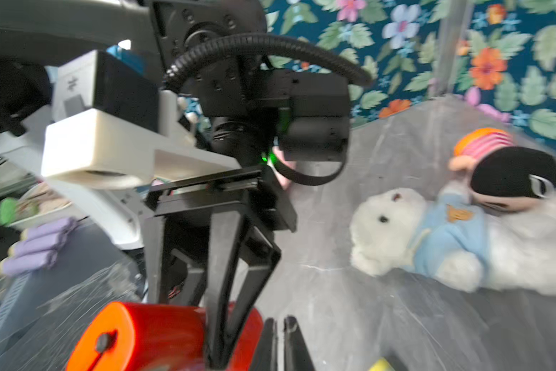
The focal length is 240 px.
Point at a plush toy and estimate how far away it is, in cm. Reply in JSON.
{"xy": [514, 175], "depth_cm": 34.7}
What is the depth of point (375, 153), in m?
0.581
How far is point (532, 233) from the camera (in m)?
0.304
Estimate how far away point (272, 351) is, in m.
0.075
